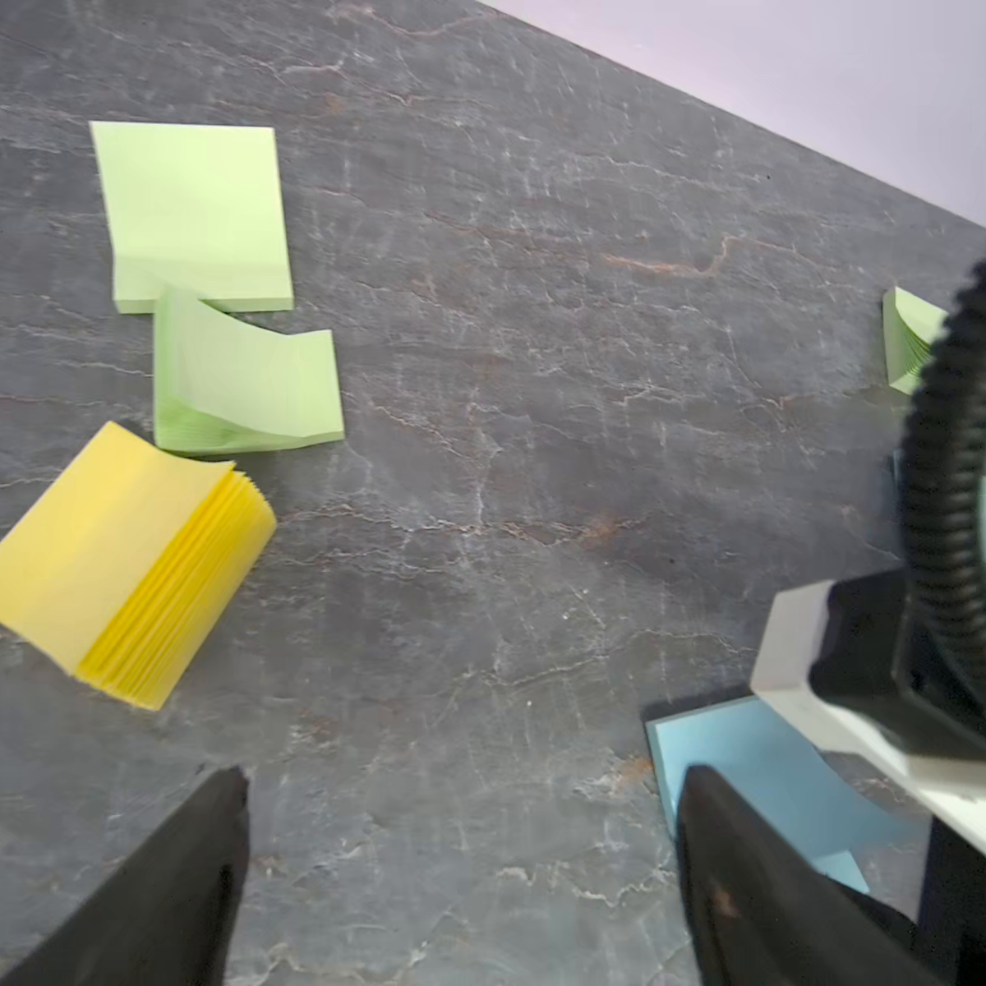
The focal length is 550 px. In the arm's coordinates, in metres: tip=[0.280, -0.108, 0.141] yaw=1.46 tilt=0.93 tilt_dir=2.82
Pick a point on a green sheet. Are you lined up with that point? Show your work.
Green sheet: pixel (194, 210)
Spot straight below the gripper: (358, 776)
Gap right in the image ≈ -0.095 m
Gap up in the image ≈ 0.226 m
Image right, in the arm's axes = (cos(yaw), sin(yaw)) = (cos(1.46), sin(1.46)) = (0.111, 0.994)
Image up, in the arm's axes = (-sin(yaw), cos(yaw)) = (-0.994, 0.111)
Move = gap right * image right + gap up * image up = -0.095 * (0.111, 0.994) + 0.226 * (-0.994, 0.111) = (-0.235, -0.069) m
Goal = tip + move = (0.280, -0.108) + (-0.235, -0.069) = (0.045, -0.177) m
Length of the move = sqrt((-0.235)^2 + (-0.069)^2) = 0.245 m
Lined up (within 0.02 m)? 0.245 >= 0.02, so no
